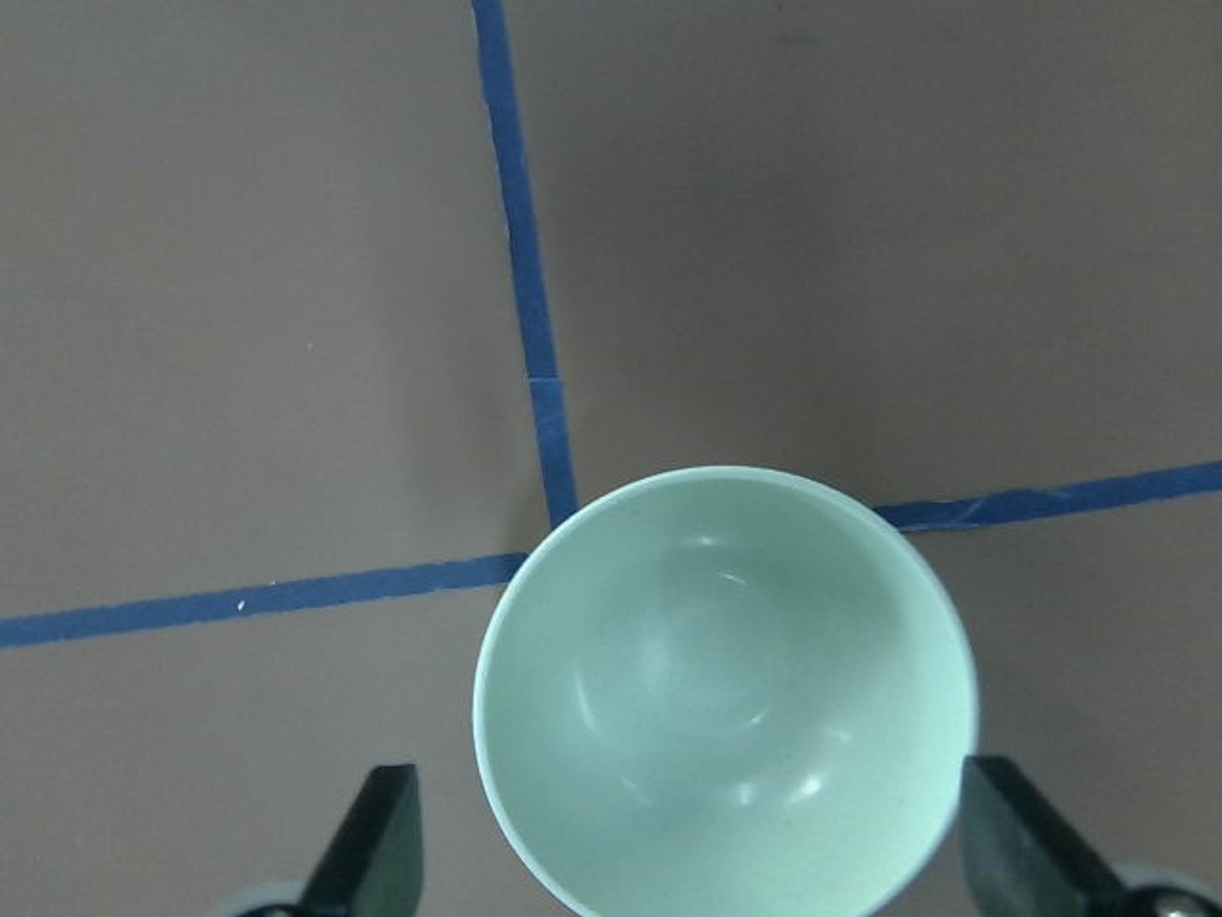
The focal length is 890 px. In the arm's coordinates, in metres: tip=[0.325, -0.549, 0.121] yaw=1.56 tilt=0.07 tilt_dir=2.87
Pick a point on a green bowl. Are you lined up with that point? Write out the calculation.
Green bowl: at (728, 679)
Where the gripper would land: (653, 629)
Offset right in the image ≈ 0.023 m
Offset up in the image ≈ -0.017 m
Image right, in the arm's axes = (cos(yaw), sin(yaw)) = (cos(1.56), sin(1.56)) = (0.011, 1.000)
Image up, in the arm's axes = (-sin(yaw), cos(yaw)) = (-1.000, 0.011)
Move = offset right · image right + offset up · image up = 0.023 · (0.011, 1.000) + (-0.017) · (-1.000, 0.011) = (0.017, 0.023) m
Target = tip + move = (0.325, -0.549) + (0.017, 0.023) = (0.342, -0.526) m
Length of the move = √(0.017² + 0.023²) = 0.029 m
Lined up (within 0.02 m)? 0.029 ≥ 0.02, so no
